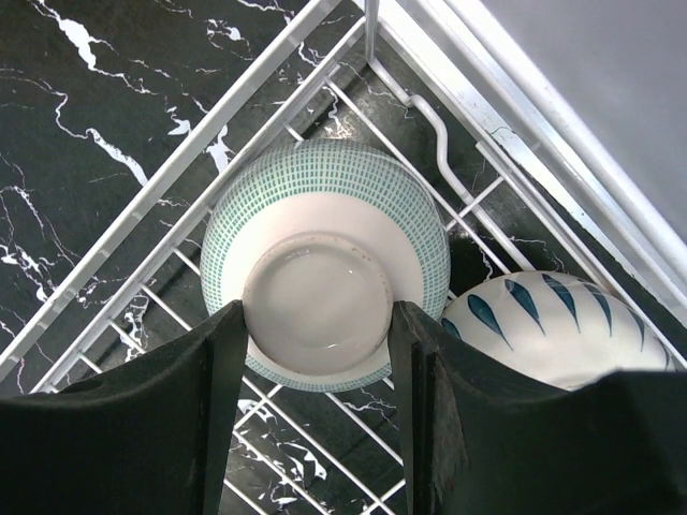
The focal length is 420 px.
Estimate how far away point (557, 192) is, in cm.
22.8
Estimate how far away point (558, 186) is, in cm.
22.8
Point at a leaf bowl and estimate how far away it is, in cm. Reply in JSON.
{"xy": [547, 327], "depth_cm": 17.0}
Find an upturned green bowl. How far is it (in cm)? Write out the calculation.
Position in the image: (322, 204)
Edge pixels: (253, 338), (407, 172)
Size in the image = √((407 − 253)² + (338 − 172)²) = 226 px
Physical size ≈ 7.9 cm
Depth = focal length × physical size ÷ size in the image = 420 × 7.9 ÷ 226 = 14.7 cm
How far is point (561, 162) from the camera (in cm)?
22.4
